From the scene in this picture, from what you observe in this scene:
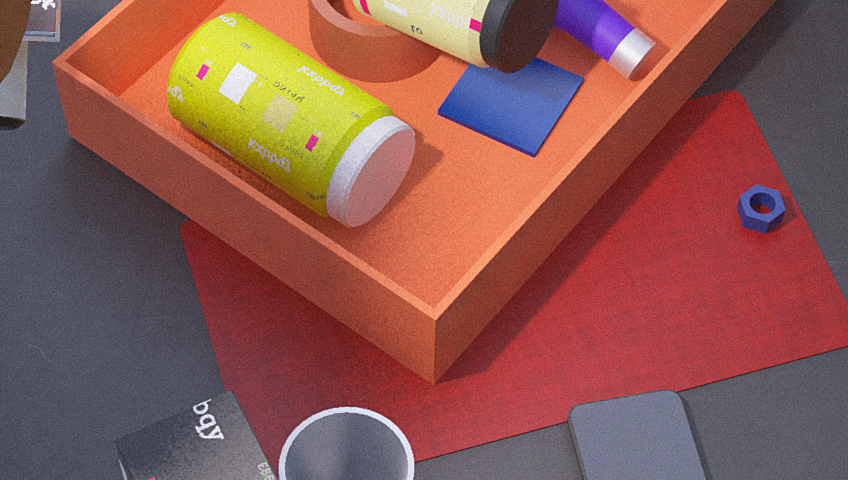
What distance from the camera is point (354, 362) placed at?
3.691 ft

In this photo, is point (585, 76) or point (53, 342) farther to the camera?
point (585, 76)

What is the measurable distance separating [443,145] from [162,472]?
0.391 metres

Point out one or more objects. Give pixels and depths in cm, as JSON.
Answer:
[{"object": "tile", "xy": [512, 103], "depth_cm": 122.6}, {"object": "jar", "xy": [290, 119], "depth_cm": 112.9}]

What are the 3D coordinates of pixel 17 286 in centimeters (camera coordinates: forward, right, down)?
(115.4, -25.1, 2.9)

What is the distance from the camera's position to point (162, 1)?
1.211 metres

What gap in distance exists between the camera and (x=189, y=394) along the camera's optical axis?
1113 mm

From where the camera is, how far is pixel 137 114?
1.133 metres

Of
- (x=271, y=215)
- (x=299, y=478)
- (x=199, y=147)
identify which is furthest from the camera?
(x=199, y=147)

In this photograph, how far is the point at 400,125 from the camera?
3.722ft

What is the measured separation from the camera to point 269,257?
114.4 centimetres

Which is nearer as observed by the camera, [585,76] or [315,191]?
[315,191]

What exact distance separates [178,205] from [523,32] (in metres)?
0.243

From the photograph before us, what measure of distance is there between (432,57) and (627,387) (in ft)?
0.889

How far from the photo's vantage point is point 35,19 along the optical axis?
3.006 ft

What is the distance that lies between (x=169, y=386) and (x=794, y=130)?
441 mm

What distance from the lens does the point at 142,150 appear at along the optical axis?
1.157 meters

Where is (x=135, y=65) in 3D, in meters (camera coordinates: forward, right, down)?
(1.227, -0.190, -0.115)
